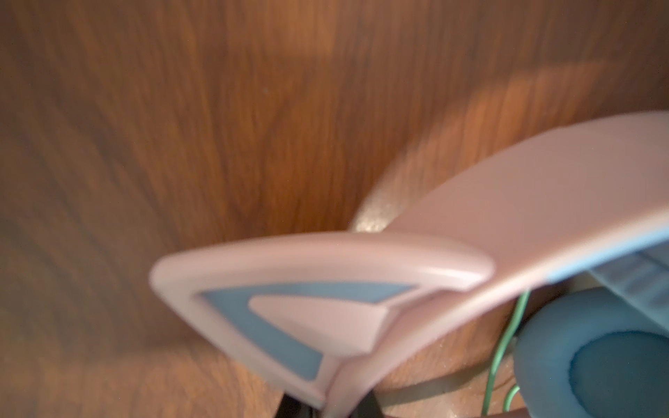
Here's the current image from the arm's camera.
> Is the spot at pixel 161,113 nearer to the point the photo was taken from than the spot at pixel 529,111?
Yes
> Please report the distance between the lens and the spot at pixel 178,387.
3.5 inches
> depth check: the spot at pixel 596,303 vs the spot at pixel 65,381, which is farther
The spot at pixel 596,303
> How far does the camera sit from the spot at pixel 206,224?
2.4 inches
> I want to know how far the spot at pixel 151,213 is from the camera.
2.3 inches
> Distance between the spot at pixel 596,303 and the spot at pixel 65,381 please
8.5 inches
